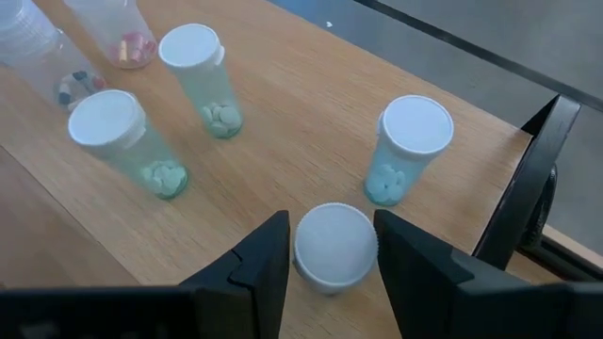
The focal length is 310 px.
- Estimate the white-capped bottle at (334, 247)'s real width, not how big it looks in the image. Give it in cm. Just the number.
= 2.5
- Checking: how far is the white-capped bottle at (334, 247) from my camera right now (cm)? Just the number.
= 9.2
